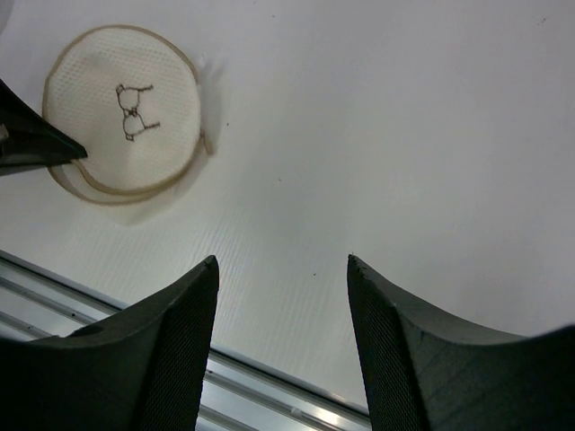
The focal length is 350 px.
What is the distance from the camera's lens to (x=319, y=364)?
311mm

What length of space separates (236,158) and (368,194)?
13.6 cm

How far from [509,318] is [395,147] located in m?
0.183

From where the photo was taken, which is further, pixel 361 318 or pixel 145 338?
pixel 361 318

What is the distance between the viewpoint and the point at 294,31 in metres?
0.379

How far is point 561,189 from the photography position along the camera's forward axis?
31.8cm

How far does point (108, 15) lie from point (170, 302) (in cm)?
44.2

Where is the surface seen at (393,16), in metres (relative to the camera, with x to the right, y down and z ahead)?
(0.115, -0.213, 0.370)

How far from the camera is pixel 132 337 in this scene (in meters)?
0.072

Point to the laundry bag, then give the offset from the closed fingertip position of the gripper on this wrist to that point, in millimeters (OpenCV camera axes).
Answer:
(126, 112), offset (-162, -128, 210)

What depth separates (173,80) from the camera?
1.170ft

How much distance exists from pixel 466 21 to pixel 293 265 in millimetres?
308

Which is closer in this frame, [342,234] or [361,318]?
[361,318]

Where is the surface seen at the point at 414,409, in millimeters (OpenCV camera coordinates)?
(27, 40, 73)

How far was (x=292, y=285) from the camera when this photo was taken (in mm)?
326

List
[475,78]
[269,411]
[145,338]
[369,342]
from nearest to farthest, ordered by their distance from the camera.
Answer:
[145,338], [369,342], [269,411], [475,78]

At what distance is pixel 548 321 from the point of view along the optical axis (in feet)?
0.977

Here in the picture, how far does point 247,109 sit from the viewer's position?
366 millimetres
